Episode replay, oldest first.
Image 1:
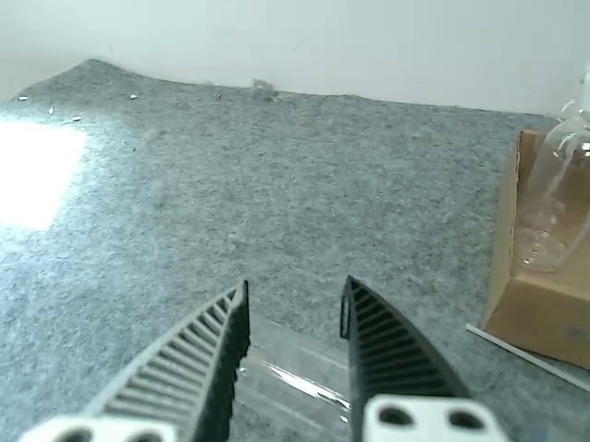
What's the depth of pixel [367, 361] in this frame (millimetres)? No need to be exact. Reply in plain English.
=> Pixel [367, 361] sits about 102 mm away.
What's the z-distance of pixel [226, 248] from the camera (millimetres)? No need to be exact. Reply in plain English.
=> Close to 353 mm.
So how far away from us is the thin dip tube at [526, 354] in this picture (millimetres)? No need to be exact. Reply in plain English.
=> 266 mm or so.
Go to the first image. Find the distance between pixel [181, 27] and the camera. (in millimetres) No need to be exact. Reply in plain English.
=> Somewhere near 598 mm.
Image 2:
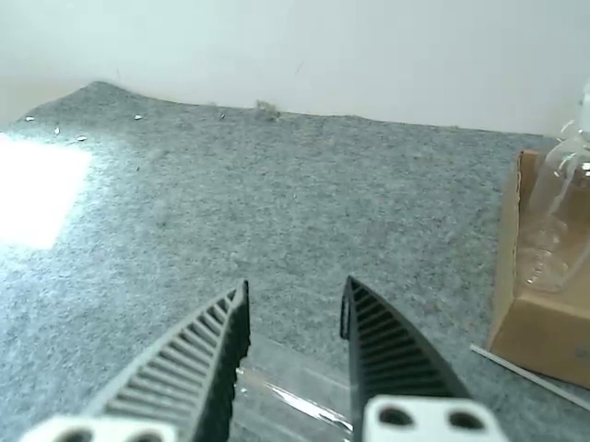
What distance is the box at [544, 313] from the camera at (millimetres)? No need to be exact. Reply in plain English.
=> 233 mm from the camera.
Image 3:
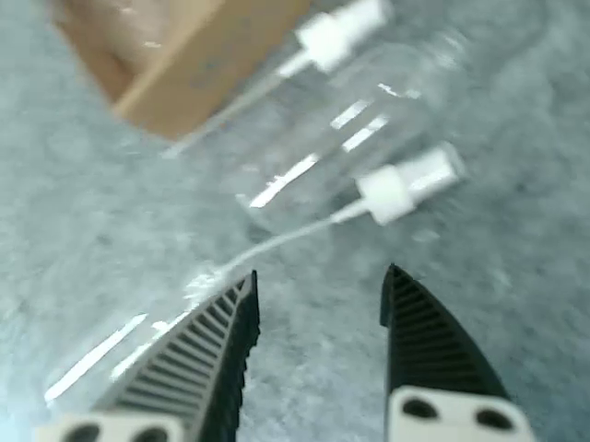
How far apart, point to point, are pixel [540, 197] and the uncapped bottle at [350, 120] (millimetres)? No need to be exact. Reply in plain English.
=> About 86 mm apart.
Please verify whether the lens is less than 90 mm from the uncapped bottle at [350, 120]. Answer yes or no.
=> No.
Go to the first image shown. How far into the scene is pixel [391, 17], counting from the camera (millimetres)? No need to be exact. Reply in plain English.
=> Somewhere near 501 mm.
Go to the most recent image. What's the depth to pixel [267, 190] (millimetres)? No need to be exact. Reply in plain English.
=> Roughly 214 mm from the viewpoint.
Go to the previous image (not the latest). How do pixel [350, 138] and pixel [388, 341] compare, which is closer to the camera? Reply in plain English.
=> Pixel [388, 341], I think.
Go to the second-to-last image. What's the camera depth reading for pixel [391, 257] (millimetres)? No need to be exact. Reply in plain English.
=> The camera is 363 mm from pixel [391, 257].
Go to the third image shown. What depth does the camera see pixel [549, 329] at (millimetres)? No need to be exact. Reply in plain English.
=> Its depth is about 164 mm.
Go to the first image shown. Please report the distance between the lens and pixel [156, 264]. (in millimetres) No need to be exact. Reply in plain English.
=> Around 344 mm.
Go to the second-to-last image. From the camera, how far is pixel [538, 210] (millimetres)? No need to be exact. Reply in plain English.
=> 335 mm or so.
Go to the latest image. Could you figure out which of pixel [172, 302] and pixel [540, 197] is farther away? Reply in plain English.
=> Pixel [172, 302], I'd say.
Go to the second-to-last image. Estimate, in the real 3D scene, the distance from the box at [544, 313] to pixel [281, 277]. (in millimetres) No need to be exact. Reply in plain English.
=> Straight line: 195 mm.
